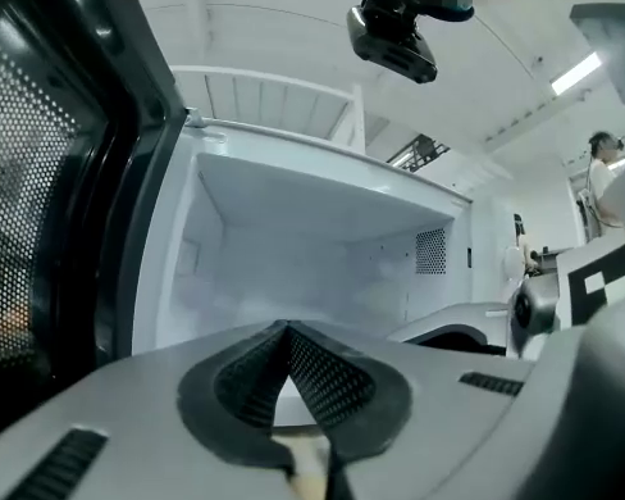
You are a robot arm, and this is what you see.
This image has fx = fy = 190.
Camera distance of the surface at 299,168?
144 millimetres
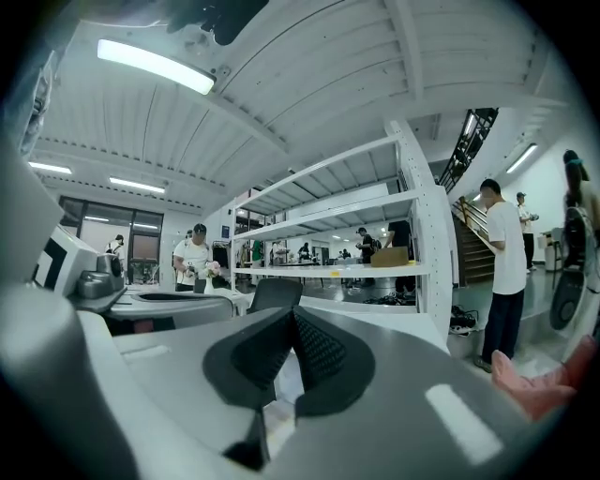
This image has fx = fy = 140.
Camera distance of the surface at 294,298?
824 millimetres
